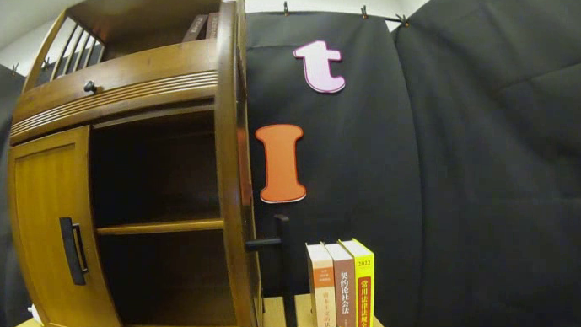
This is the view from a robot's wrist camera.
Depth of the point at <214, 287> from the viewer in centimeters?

81.0 cm.

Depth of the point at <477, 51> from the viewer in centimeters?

79.8 cm.

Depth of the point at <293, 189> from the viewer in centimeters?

115.9 cm.

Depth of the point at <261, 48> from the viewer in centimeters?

124.0 cm.

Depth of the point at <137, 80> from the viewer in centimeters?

46.3 cm.

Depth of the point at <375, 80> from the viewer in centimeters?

122.9 cm.

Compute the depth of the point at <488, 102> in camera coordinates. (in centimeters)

79.6 cm.

